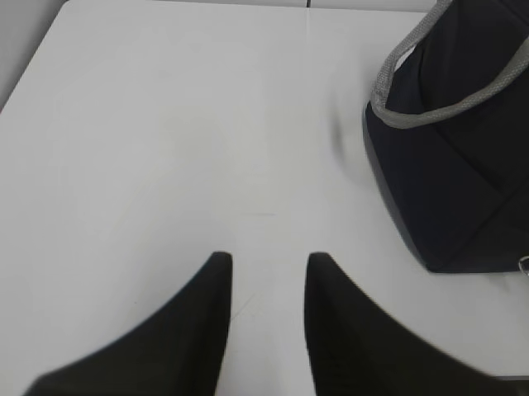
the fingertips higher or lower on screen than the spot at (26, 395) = higher
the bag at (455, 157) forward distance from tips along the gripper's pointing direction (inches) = 8.8
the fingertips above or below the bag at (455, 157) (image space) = below
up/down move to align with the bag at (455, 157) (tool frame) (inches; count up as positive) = -1.1
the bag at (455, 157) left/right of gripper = right
